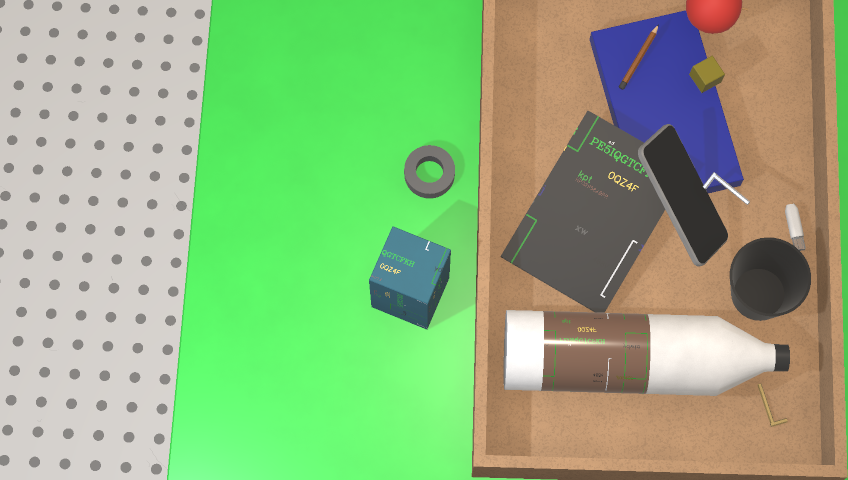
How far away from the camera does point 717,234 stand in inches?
87.37

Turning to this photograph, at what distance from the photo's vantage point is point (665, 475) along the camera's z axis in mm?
2124

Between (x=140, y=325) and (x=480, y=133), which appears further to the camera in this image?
(x=140, y=325)

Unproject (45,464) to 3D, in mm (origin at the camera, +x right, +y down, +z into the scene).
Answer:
(-552, 327, 2863)

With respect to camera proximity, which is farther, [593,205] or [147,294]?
[147,294]

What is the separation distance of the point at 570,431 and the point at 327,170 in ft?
1.347

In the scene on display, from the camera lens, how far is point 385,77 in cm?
230.2

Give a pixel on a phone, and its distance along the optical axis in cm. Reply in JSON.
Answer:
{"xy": [683, 194], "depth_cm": 219.1}

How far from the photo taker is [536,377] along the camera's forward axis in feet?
6.992

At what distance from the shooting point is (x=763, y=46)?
7.580 feet

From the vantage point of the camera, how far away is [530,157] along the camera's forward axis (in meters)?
2.272

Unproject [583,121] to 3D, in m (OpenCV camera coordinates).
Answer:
(0.181, -0.135, 2.233)

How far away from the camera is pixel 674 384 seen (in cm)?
213.3

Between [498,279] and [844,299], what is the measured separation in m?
0.393

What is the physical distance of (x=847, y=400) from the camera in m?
2.199

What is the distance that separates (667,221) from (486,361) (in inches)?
11.28

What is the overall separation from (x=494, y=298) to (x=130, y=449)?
85.4 cm

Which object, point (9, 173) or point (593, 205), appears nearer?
point (593, 205)

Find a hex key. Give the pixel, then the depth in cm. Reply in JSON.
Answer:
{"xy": [725, 185], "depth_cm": 220.5}
